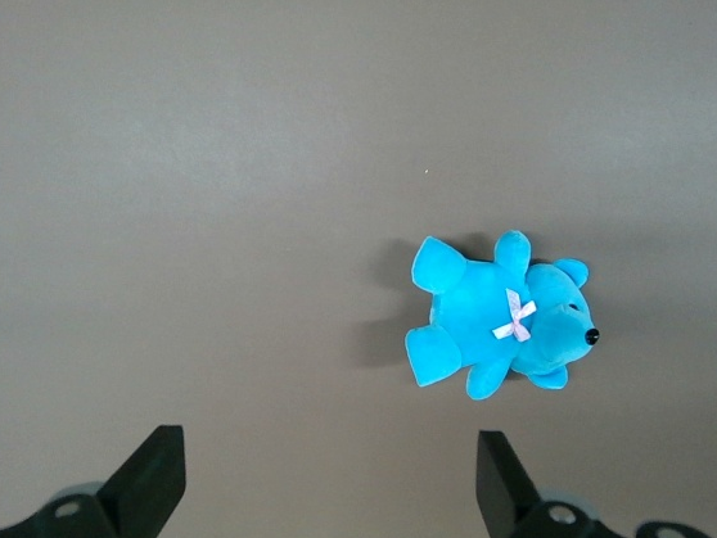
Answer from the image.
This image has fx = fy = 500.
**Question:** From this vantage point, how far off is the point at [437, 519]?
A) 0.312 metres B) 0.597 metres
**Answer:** B

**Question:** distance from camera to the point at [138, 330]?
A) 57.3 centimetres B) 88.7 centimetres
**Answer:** A

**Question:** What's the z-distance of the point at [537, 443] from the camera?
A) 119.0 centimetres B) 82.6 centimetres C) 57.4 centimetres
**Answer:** C

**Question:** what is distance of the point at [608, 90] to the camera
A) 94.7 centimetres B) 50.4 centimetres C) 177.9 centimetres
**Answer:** B

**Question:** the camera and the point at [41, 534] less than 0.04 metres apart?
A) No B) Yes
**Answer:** A

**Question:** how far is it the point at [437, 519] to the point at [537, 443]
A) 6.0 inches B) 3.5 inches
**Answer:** A

